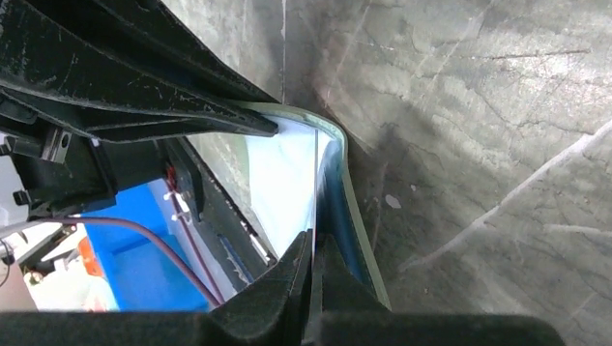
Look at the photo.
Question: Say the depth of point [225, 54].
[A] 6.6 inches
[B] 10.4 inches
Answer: [B]

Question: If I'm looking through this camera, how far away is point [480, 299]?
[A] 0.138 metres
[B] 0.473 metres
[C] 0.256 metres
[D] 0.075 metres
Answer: [A]

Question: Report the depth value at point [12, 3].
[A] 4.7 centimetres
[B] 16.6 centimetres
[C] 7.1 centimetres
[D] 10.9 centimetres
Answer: [D]

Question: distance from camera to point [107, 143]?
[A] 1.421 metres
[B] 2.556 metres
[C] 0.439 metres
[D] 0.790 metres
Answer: [C]

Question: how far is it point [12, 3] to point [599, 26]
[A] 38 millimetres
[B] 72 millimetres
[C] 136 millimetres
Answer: [C]

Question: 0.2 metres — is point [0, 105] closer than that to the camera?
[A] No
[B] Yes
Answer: [B]

